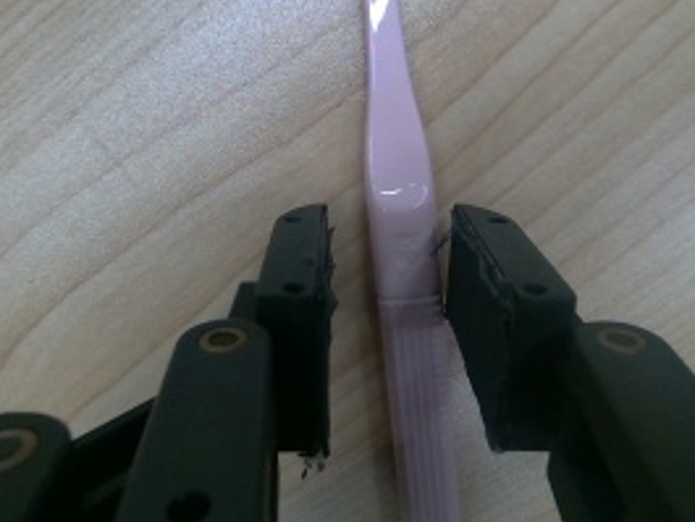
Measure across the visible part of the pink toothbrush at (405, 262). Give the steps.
Physical size ≈ 1.1 cm
Endpoints: (374, 265), (439, 259)
Apparent size = √((439 - 374)² + (265 - 259)²) = 65 px
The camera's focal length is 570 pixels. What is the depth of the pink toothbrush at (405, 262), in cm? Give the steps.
Distance = focal length × physical size / apparent size = 570 × 1.1 / 65 = 9.6 cm
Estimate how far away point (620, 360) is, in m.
0.07
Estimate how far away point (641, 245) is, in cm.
11.6
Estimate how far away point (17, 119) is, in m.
0.10
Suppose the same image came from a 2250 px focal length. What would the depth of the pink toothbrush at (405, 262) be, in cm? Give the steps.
Distance = focal length × physical size / apparent size = 2250 × 1.1 / 65 = 38.1 cm
